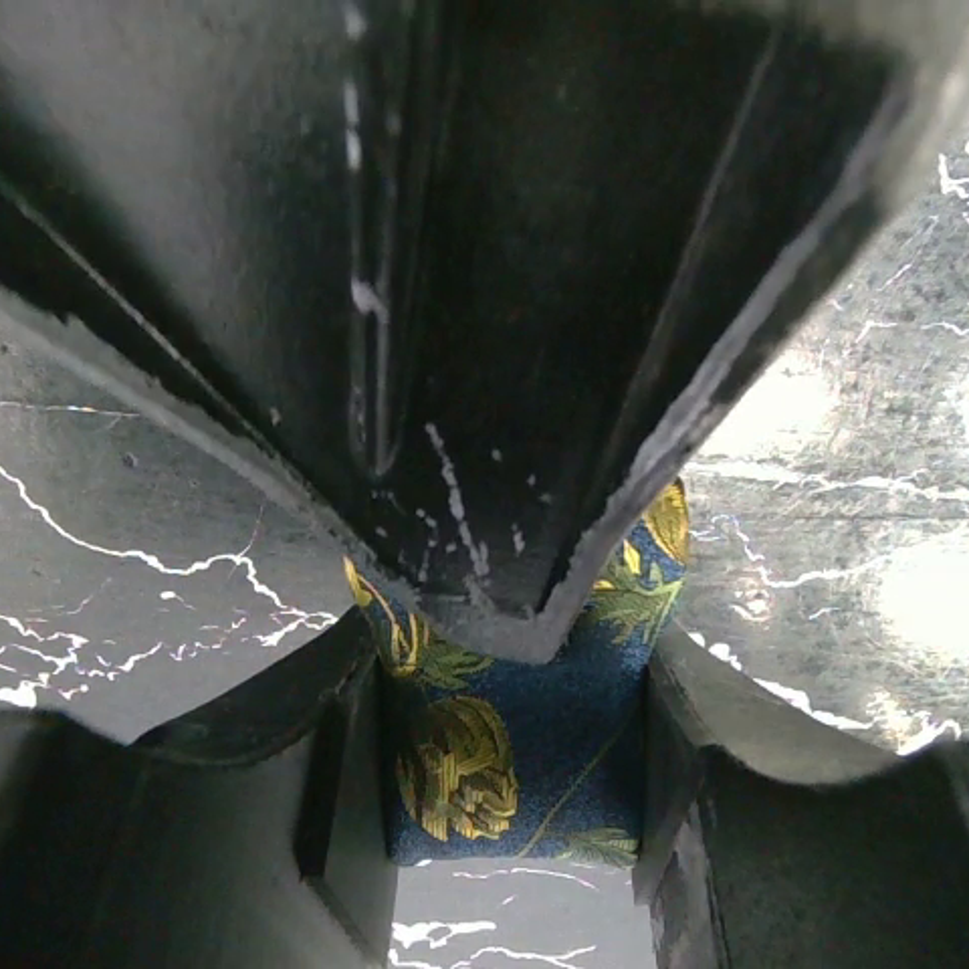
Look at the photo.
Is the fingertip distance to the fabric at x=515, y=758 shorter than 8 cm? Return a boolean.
True
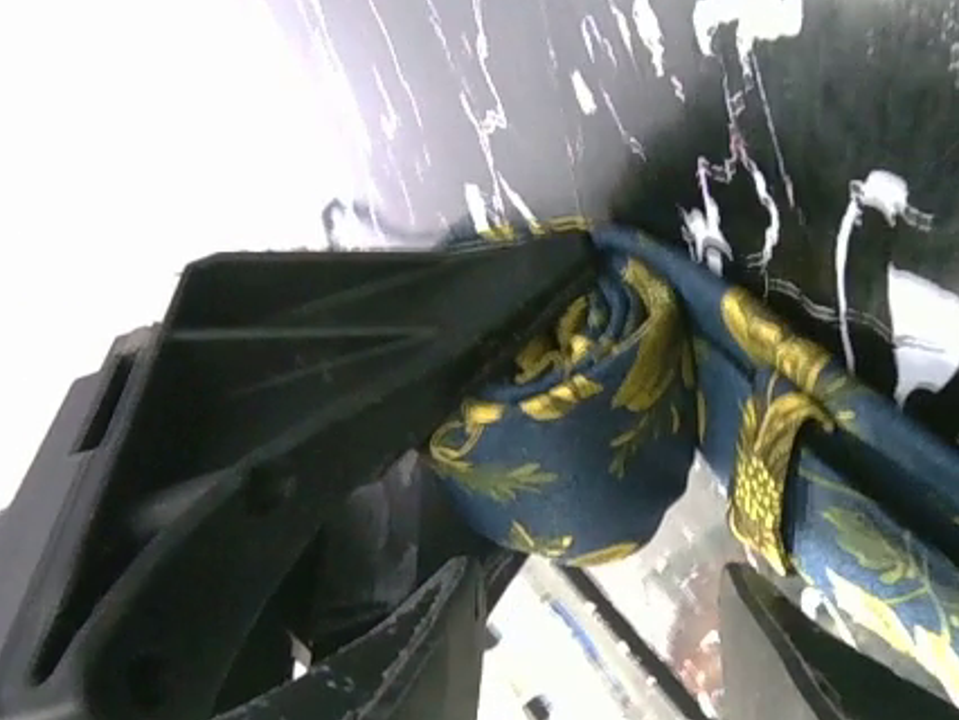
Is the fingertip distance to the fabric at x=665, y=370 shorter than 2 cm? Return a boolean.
False
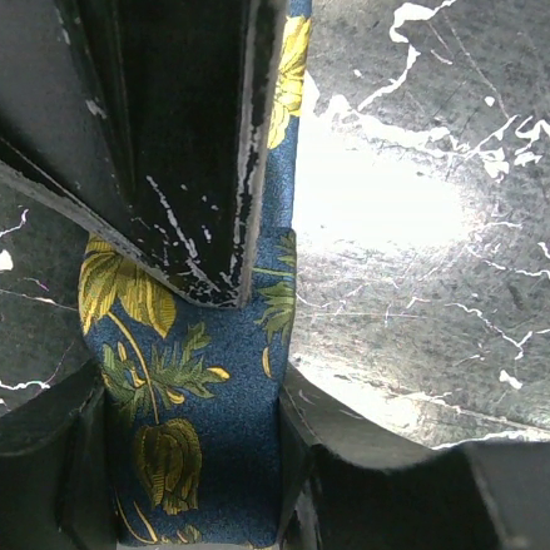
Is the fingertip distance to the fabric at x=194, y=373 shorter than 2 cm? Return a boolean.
False
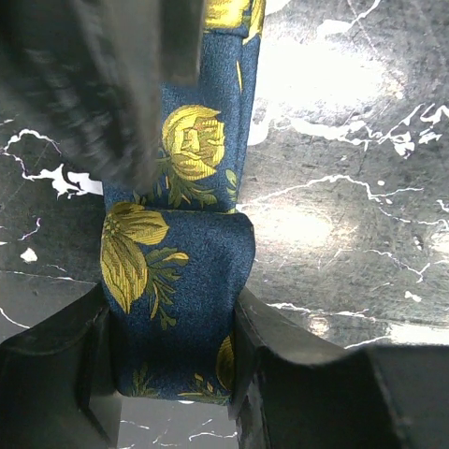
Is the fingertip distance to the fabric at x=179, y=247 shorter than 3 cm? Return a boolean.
False
